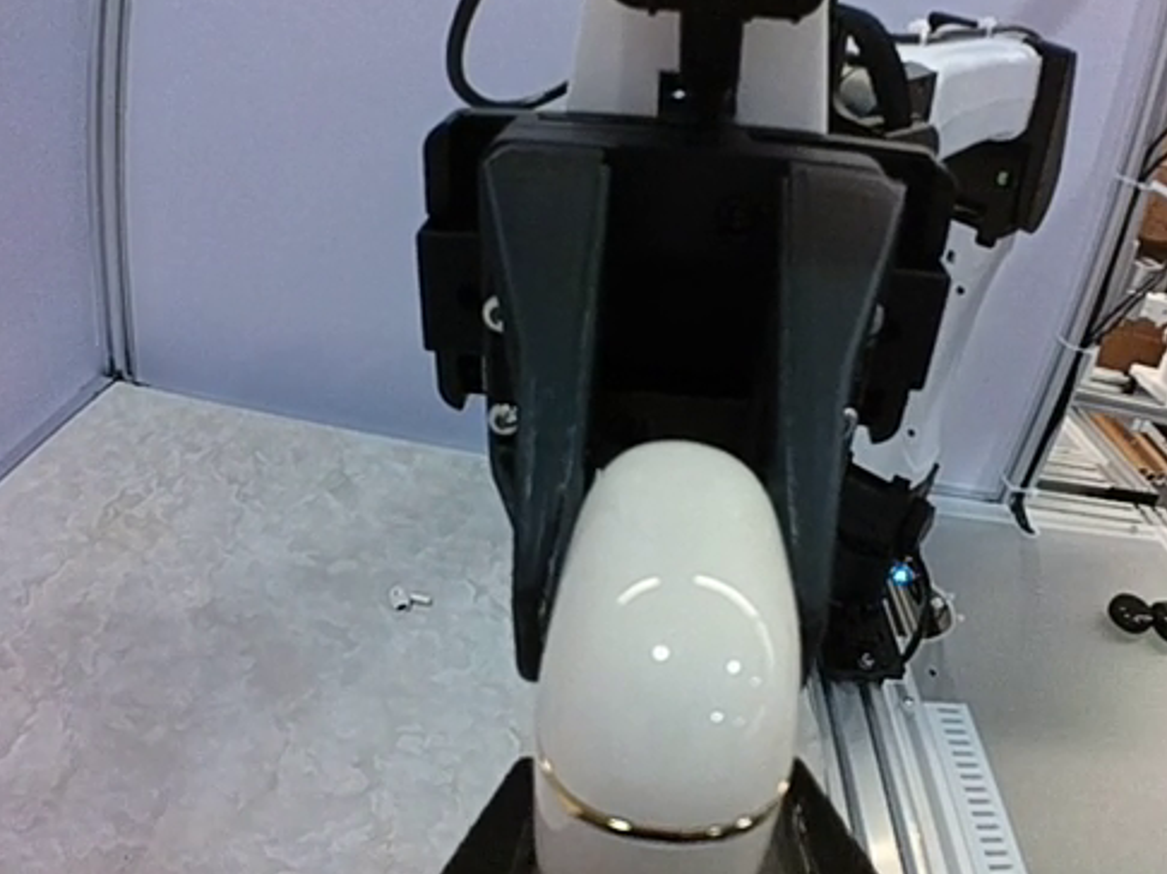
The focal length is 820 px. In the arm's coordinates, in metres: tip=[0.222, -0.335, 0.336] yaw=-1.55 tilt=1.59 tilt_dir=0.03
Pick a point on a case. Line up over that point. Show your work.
Case: at (668, 675)
Where the gripper would land: (658, 795)
Gap right in the image ≈ -0.006 m
Gap up in the image ≈ -0.015 m, after correcting for the viewing angle (in raw pixels, the point is above the landing spot)
Image right, in the arm's axes = (cos(yaw), sin(yaw)) = (cos(-1.55), sin(-1.55)) = (0.021, -1.000)
Image up, in the arm's axes = (-sin(yaw), cos(yaw)) = (1.000, 0.021)
Move = gap right * image right + gap up * image up = -0.006 * (0.021, -1.000) + (-0.015) * (1.000, 0.021) = (-0.015, 0.006) m
Target = tip + move = (0.222, -0.335) + (-0.015, 0.006) = (0.207, -0.329) m
Distance to move = sqrt((-0.015)^2 + 0.006^2) = 0.016 m
Already lined up (within 0.02 m)? 0.016 < 0.02, so yes
